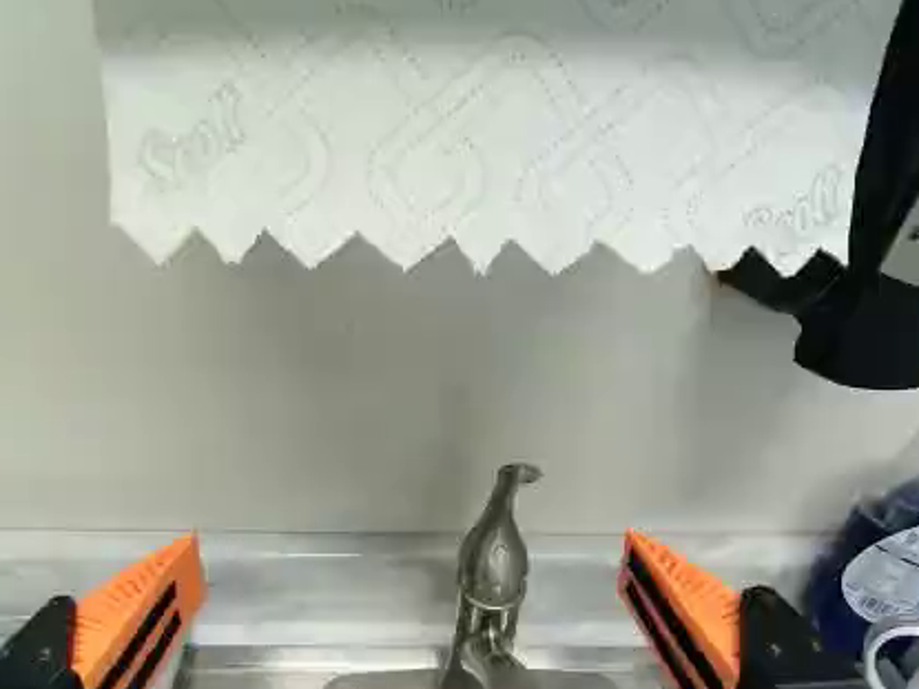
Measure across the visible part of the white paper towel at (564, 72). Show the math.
True span ~ 19.9 cm
Edges: (105, 72), (875, 72)
Apparent span = 875 - 105 = 770 px
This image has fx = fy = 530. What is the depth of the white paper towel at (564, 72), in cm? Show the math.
Depth = focal length * true span / apparent span = 530 * 19.9 / 770 = 13.7 cm
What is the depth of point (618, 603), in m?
0.49
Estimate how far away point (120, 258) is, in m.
0.34
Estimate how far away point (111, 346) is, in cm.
37.7
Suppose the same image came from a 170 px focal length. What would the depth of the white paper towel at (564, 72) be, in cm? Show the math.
Depth = focal length * true span / apparent span = 170 * 19.9 / 770 = 4.4 cm
